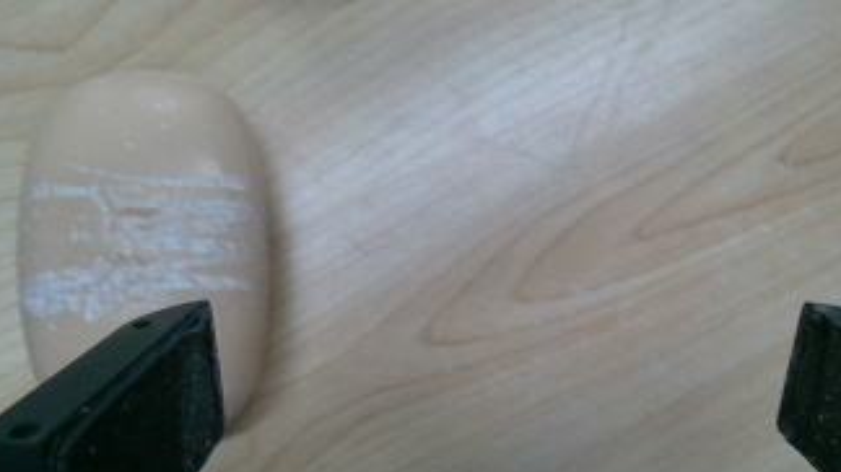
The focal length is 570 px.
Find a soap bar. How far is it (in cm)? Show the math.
Location: (138, 219)
Opposite edges: (20, 239), (268, 254)
Span in pixels = √((268 − 20)² + (254 − 239)²) = 248 px
Real span ≈ 5.5 cm
Distance from the camera = focal length × real span ÷ span in pixels = 570 × 5.5 ÷ 248 = 12.6 cm
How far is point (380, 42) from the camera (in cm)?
15.9
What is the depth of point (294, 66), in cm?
15.8
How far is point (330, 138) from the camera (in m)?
0.16
